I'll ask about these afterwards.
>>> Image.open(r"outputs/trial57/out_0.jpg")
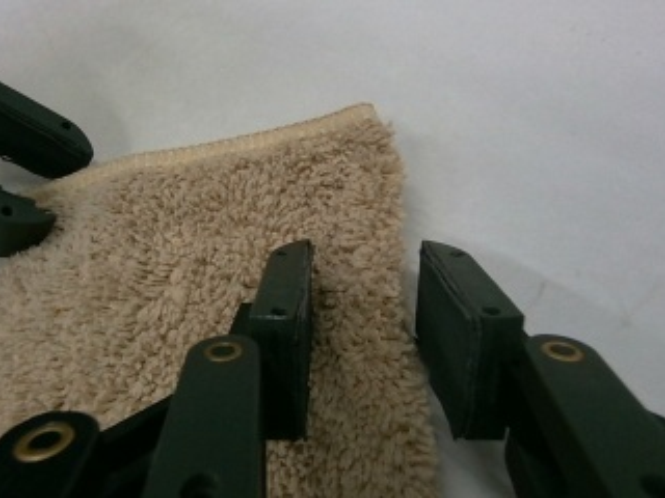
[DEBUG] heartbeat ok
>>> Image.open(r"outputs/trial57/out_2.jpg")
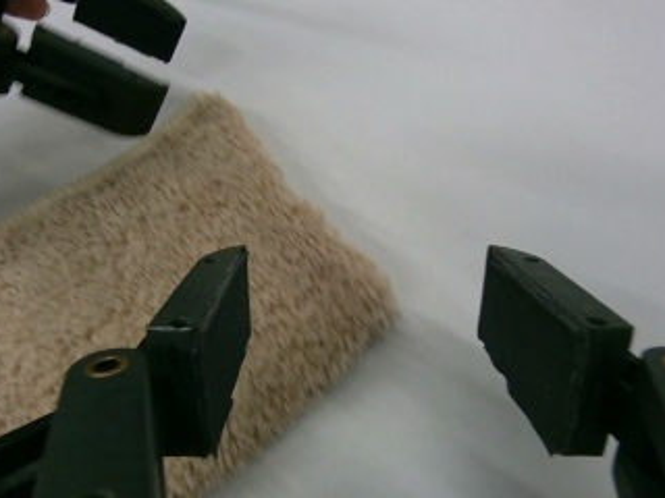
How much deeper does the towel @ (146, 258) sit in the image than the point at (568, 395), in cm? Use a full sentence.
The depth of the towel @ (146, 258) exceeds that of the point at (568, 395) by 10.5 cm.
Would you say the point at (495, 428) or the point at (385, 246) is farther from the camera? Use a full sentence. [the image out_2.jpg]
Between the point at (495, 428) and the point at (385, 246), the object deeper in the scene is the point at (385, 246).
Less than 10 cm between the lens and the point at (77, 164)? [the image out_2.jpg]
No.
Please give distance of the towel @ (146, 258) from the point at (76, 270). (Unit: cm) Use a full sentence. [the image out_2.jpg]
Measured in 3D, the distance from the towel @ (146, 258) to the point at (76, 270) is 3.1 cm.
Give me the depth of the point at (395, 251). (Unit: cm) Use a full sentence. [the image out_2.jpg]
Seen from the camera, the point at (395, 251) lies at a depth of 15.5 cm.
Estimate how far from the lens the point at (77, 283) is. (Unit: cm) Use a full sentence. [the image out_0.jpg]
Judging by eye, the point at (77, 283) is 11.1 cm from the camera.
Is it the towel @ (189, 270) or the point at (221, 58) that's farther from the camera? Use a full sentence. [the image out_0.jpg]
Between the towel @ (189, 270) and the point at (221, 58), the more distant from the lens is the point at (221, 58).
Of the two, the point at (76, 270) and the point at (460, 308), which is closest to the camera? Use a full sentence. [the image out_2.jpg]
Of the point at (76, 270) and the point at (460, 308), nearest the camera position is the point at (460, 308).
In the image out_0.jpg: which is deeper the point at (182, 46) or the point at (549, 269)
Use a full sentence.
From the camera's viewpoint, the farther of the point at (182, 46) and the point at (549, 269) is the point at (182, 46).
